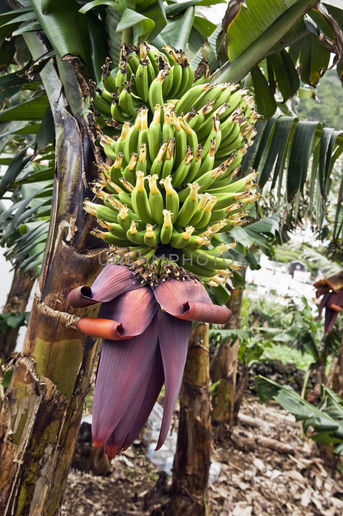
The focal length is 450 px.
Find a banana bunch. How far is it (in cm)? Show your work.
Location: (170, 163)
Edge pixels: (156, 50), (183, 277)
Span in pixels = √((183 − 156)² + (277 − 50)²) = 229 px
Physical span ≈ 43.1 cm
Depth = focal length × physical span / span in pixels = 450 × 43.1 / 229 = 84.7 cm
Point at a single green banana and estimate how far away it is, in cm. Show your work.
Location: (155, 133)
Edge pixels: (152, 162), (157, 104)
Span in pixels = √((157 − 152)² + (162 − 104)²) = 58 px
Physical span ≈ 10.9 cm
Depth = focal length × physical span / span in pixels = 450 × 10.9 / 58 = 84.6 cm
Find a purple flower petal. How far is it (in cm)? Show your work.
Location: (171, 363)
Edge pixels: (158, 448), (171, 280)
Span in pixels = √((171 − 158)² + (448 − 280)²) = 169 px
Physical span ≈ 27.8 cm
Depth = focal length × physical span / span in pixels = 450 × 27.8 / 169 = 74.0 cm
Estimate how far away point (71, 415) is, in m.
0.942
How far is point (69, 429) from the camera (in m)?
0.941
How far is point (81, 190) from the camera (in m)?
0.970
